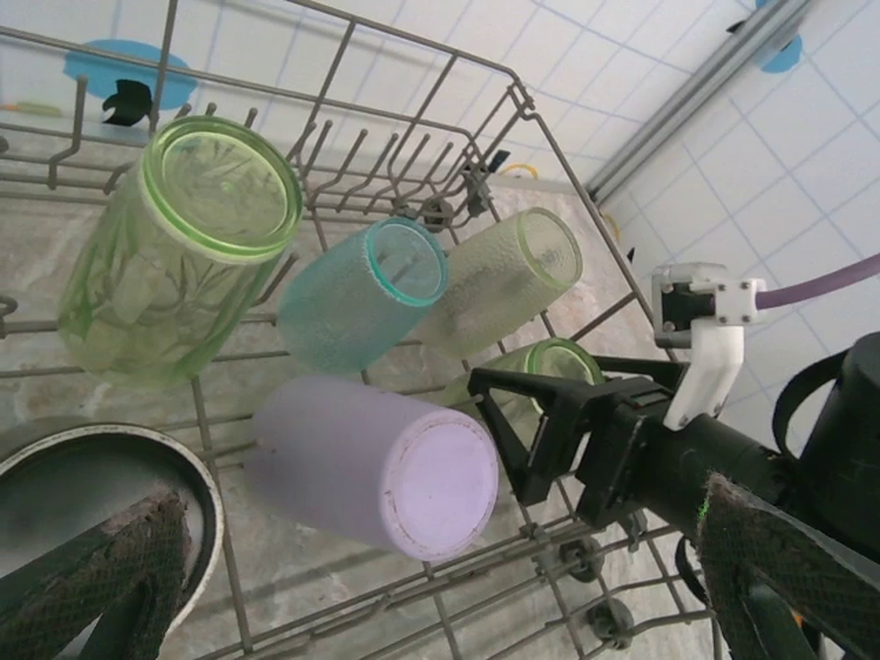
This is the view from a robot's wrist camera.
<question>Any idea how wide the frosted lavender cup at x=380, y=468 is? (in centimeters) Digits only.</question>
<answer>6.2</answer>
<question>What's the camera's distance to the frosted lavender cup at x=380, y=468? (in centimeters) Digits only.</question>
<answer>20.7</answer>
